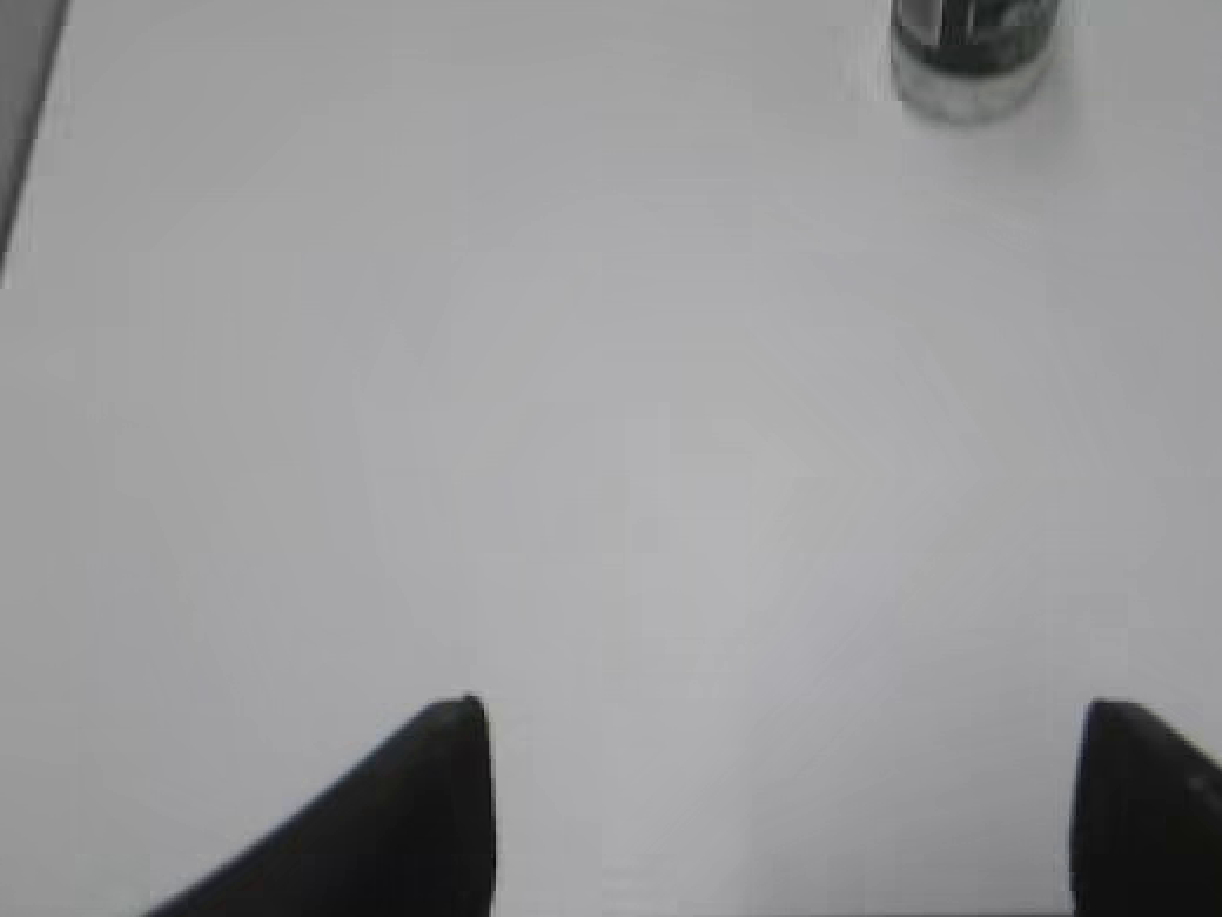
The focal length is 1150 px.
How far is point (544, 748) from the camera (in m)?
0.358
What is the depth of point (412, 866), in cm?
9.7
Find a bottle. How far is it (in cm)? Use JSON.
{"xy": [974, 10], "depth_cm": 38.1}
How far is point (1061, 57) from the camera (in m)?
0.442
